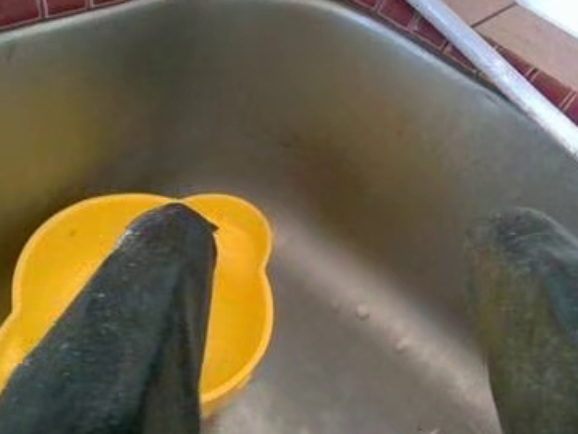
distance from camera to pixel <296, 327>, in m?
About 0.339 metres
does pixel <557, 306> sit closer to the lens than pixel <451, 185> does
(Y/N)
Y
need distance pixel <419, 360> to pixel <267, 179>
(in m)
About 0.126 metres
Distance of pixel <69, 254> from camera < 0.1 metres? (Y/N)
N
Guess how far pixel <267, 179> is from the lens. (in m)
About 0.345 metres
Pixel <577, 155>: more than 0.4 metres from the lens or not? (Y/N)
N
